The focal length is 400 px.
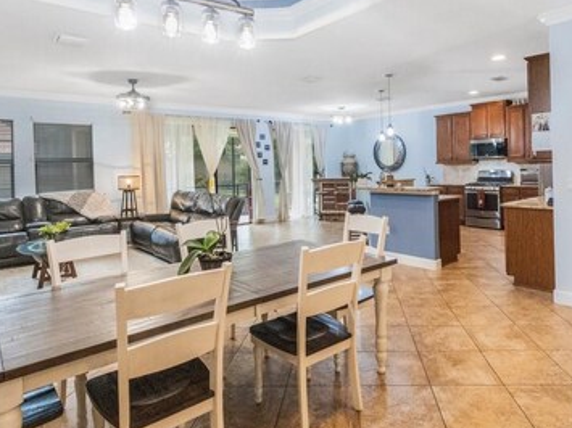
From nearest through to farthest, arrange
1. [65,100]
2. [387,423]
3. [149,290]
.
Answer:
1. [149,290]
2. [387,423]
3. [65,100]

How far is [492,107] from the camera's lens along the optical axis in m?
7.06

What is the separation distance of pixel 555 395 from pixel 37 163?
7.82 m

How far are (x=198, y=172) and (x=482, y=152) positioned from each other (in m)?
5.80

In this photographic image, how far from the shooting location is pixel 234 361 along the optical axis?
3.03 metres

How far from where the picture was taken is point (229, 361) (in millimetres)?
3029

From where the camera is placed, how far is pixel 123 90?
21.8ft

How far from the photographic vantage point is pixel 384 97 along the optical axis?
286 inches

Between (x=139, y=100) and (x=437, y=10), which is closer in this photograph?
(x=437, y=10)

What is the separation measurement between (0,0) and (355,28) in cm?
271

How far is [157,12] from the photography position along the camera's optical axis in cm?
337

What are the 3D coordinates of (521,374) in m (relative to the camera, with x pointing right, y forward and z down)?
(1.49, 2.52, 0.99)

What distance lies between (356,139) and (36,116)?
22.5ft

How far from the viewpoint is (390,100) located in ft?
25.4

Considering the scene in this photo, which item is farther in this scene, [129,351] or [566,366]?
[566,366]

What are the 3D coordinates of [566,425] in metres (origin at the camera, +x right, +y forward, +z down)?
(1.42, 2.03, 1.05)

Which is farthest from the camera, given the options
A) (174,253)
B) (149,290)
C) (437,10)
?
(174,253)

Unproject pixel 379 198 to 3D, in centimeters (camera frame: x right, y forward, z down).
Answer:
(135, 559, -24)

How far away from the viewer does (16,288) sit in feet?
16.3

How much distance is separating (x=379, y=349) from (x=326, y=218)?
284 inches

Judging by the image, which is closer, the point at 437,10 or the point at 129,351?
the point at 129,351

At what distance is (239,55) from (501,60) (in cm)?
324

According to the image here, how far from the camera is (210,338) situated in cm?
172
